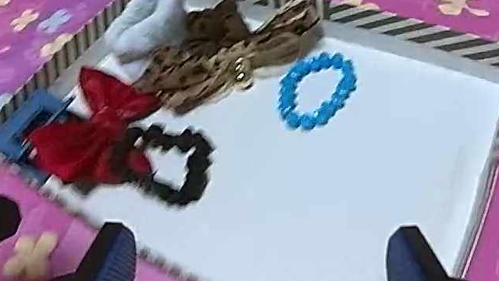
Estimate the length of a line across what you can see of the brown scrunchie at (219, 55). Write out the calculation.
Physical size ≈ 14.0 cm
Edge pixels: (134, 88), (313, 4)
Apparent size = √((313 - 134)² + (88 - 4)²) = 198 px
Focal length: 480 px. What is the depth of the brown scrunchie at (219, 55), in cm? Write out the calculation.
Distance from the camera = focal length · physical size / apparent size = 480 · 14.0 / 198 = 33.9 cm
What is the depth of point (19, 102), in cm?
34.2
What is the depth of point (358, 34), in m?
0.36
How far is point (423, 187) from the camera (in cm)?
27.2
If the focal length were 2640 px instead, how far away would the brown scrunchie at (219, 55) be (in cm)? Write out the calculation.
Distance from the camera = focal length · physical size / apparent size = 2640 · 14.0 / 198 = 186.7 cm
